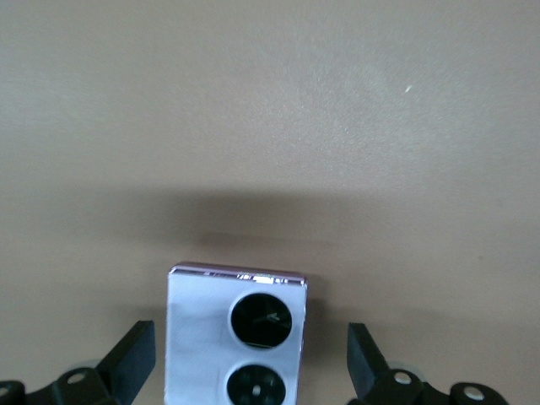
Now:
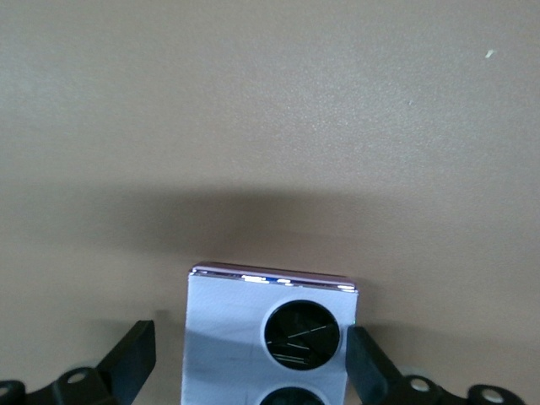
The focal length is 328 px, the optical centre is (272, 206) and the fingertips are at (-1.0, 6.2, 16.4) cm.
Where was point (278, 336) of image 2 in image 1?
[242, 322]
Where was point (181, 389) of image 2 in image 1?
[165, 366]
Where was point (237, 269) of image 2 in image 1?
[209, 268]
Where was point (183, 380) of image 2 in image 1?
[167, 360]
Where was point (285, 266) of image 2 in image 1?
[249, 265]
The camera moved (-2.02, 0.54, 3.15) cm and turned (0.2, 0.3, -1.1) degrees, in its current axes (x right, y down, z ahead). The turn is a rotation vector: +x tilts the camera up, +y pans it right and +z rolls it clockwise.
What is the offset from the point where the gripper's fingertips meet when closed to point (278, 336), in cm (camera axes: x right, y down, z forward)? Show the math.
Match in image 1: (242, 322)
Lens distortion: small
With the camera's turn undone = (242, 322) rotated by (-0.2, -0.3, 1.1) degrees = (238, 323)
Disparity in x = 238 - 278 = -40 px
Pixels from centre = 238 - 272 = -34 px
Depth = (focal length * move right - pixels from centre * move ahead) / disparity = (328 * (-2.02) - (-34) * 3.15) / (-40) = (-662.56 - (-107.1)) / (-40) = -555.46 / (-40) = 13.9 cm
Right of the camera = (x - centre x) * depth / focal length = (278 - 272) * 13.9 / 328 = 0.3 cm
Down from the camera = (y - centre y) * depth / focal length = (336 - 206) * 13.9 / 328 = 5.5 cm
Offset = (right, down, depth) - fingertips = (0.3, 5.5, 13.9) - (-1.0, 6.2, 16.4) = (1.3, -0.7, -2.5) cm
Between the fingers? yes
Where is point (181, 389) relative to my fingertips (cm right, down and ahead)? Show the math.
Match in image 1: (165, 366)
Lens distortion: small
With the camera's turn undone = (165, 366) rotated by (-0.2, -0.3, 1.1) degrees = (160, 366)
Disparity in y = 366 - 389 = -23 px
Pixels from centre = 366 - 206 = 160 px
Depth = (focal length * move down - pixels from centre * move ahead) / disparity = (328 * 0.54 - 160 * 3.15) / (-23) = (177.12 - 504) / (-23) = -326.88 / (-23) = 14.2 cm
Right of the camera = (x - centre x) * depth / focal length = (181 - 272) * 14.2 / 328 = -3.9 cm
Down from the camera = (y - centre y) * depth / focal length = (389 - 206) * 14.2 / 328 = 7.9 cm
Offset = (right, down, depth) - fingertips = (-3.9, 7.9, 14.2) - (-1.0, 6.2, 16.4) = (-2.9, 1.7, -2.2) cm
Between the fingers? maybe
